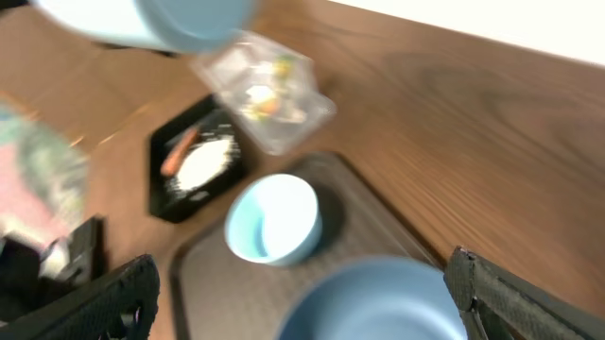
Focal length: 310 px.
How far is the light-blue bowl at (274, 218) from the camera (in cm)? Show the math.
Real size ~ 11.7 cm
Opposite edges: (268, 265), (280, 174)
Apparent size = sqrt((280 - 268)**2 + (265 - 174)**2) = 92 px
Depth = focal length * real size / apparent size = 310 * 11.7 / 92 = 39.4 cm
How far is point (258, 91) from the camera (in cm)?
65.1
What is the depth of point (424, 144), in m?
0.405
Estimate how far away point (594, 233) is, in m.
0.270
